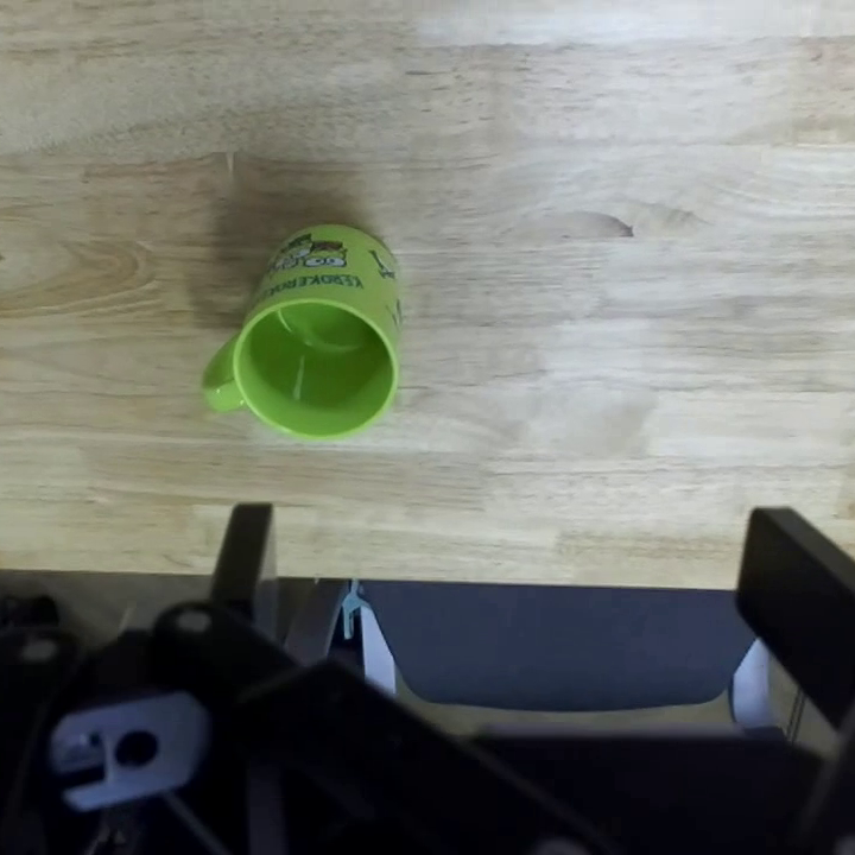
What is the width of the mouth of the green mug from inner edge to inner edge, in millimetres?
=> 80 mm
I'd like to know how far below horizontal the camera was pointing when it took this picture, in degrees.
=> 55°
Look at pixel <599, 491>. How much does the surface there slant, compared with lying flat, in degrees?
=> 0°
